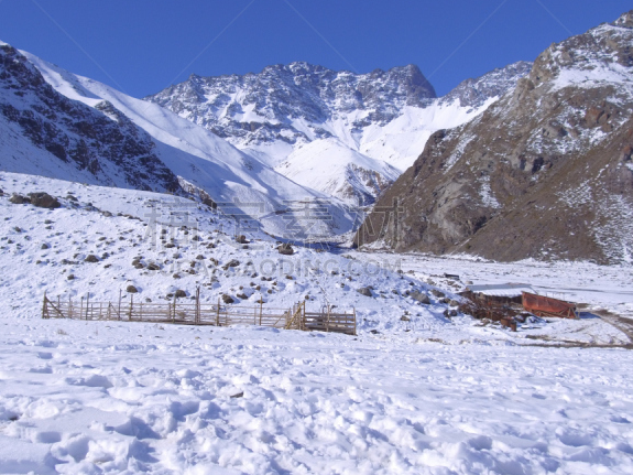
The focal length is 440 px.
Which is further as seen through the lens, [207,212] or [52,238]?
[207,212]

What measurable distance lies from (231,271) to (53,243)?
10.0 metres

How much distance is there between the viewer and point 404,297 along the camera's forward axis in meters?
24.1

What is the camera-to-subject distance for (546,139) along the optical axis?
83.3 m

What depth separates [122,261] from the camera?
2224 cm

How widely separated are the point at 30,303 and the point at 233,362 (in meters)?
14.2

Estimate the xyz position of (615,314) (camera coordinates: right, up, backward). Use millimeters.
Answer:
(17978, -4693, -28913)

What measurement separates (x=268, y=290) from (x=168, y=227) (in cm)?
914

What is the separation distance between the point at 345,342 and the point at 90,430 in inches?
477

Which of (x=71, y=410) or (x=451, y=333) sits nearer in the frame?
(x=71, y=410)

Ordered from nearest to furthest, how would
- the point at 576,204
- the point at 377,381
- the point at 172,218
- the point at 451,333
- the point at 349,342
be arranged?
the point at 377,381 < the point at 349,342 < the point at 451,333 < the point at 172,218 < the point at 576,204

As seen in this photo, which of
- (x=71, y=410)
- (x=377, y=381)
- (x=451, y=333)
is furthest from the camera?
(x=451, y=333)

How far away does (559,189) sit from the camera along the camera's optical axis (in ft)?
245

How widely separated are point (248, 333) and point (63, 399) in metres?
11.4

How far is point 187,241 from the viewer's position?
25063mm

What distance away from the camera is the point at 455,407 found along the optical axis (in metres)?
6.59

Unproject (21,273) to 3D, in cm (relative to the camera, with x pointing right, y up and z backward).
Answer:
(-1421, -176, -2004)

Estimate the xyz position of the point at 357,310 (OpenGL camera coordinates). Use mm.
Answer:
(1875, -3493, -21566)

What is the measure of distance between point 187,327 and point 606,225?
67.6 m

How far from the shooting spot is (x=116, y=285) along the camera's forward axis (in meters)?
20.4

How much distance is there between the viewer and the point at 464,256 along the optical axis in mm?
75585

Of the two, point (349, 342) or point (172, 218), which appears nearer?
point (349, 342)

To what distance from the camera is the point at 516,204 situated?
255ft
